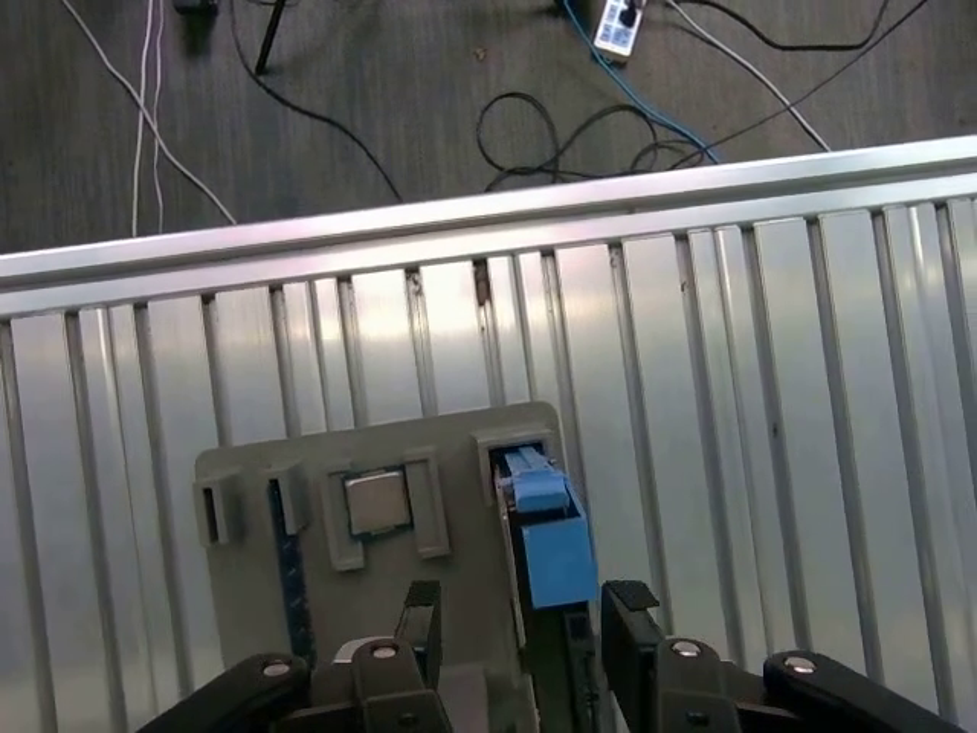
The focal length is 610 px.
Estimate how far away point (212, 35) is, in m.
1.200
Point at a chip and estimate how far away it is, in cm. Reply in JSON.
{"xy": [374, 501], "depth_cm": 33.2}
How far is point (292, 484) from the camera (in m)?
0.325
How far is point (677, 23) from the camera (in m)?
1.211
